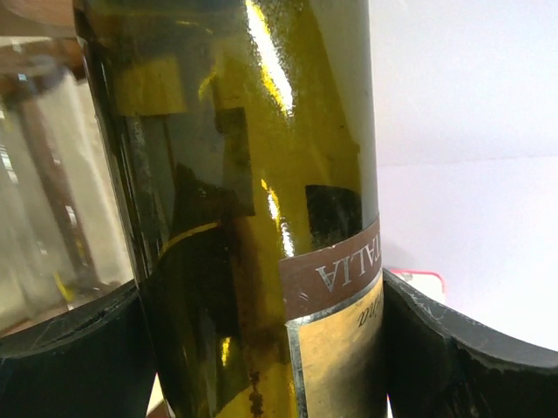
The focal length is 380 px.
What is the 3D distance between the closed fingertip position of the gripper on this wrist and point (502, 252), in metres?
0.758

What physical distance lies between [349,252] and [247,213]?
27 millimetres

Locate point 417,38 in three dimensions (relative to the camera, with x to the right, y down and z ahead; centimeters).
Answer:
(20.3, -25.0, 54.1)

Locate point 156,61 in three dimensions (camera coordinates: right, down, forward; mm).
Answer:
(-26, -31, 79)

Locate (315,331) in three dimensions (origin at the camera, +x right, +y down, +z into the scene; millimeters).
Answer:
(9, 30, 90)

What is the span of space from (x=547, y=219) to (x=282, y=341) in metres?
0.824

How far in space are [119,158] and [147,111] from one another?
0.56 inches

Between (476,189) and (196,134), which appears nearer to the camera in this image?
(196,134)

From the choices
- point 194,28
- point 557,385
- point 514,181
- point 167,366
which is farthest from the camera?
point 514,181

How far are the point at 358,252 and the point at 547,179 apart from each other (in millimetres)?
833

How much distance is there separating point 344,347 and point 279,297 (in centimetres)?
2.2

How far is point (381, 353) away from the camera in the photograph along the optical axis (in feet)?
0.347

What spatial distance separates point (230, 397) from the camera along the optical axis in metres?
0.093

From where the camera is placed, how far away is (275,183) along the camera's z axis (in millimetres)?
84

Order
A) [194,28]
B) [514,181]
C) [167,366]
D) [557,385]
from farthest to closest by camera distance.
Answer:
[514,181]
[167,366]
[194,28]
[557,385]

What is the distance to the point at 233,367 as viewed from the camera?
0.091 metres

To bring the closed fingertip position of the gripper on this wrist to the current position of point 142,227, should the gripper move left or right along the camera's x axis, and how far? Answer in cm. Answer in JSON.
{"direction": "left", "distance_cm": 3.0}

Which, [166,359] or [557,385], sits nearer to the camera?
[557,385]

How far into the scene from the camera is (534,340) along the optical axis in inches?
26.76

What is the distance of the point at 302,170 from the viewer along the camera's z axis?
0.085 meters

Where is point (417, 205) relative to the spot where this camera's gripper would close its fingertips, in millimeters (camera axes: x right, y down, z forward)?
(328, -36, 721)

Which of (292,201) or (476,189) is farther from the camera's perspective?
(476,189)

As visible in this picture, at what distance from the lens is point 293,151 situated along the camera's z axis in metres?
0.084

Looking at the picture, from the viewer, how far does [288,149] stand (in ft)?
0.274

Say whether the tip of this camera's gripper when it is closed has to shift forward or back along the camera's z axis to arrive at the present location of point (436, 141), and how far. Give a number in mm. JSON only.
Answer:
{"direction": "forward", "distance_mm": 627}

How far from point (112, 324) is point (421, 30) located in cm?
57.3

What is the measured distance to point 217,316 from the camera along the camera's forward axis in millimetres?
89
